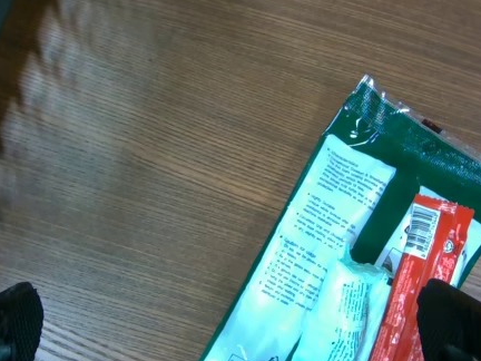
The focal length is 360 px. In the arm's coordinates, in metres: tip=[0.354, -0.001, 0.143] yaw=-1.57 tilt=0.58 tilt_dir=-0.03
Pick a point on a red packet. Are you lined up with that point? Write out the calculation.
Red packet: at (441, 220)
Spot straight below the gripper: (223, 250)
Error right in the image ≈ 0.132 m
Error up in the image ≈ 0.022 m
Image right, in the arm's axes = (cos(yaw), sin(yaw)) = (cos(-1.57), sin(-1.57)) = (0.001, -1.000)
Image up, in the arm's axes = (-sin(yaw), cos(yaw)) = (1.000, 0.001)
Move = error right · image right + error up · image up = 0.132 · (0.001, -1.000) + 0.022 · (1.000, 0.001) = (0.022, -0.132) m
Goal = tip + move = (0.354, -0.001) + (0.022, -0.132) = (0.376, -0.133) m
Distance to move = √(0.022² + (-0.132)²) = 0.134 m
Lined up (within 0.02 m)? 0.134 ≥ 0.02, so no
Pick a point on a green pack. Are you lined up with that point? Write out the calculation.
Green pack: at (386, 157)
Spot straight below the gripper: (223, 250)
Error right in the image ≈ 0.113 m
Error up in the image ≈ 0.065 m
Image right, in the arm's axes = (cos(yaw), sin(yaw)) = (cos(-1.57), sin(-1.57)) = (0.001, -1.000)
Image up, in the arm's axes = (-sin(yaw), cos(yaw)) = (1.000, 0.001)
Move = error right · image right + error up · image up = 0.113 · (0.001, -1.000) + 0.065 · (1.000, 0.001) = (0.065, -0.113) m
Goal = tip + move = (0.354, -0.001) + (0.065, -0.113) = (0.419, -0.114) m
Distance to move = √(0.065² + (-0.113)²) = 0.130 m
Lined up (within 0.02 m)? 0.130 ≥ 0.02, so no
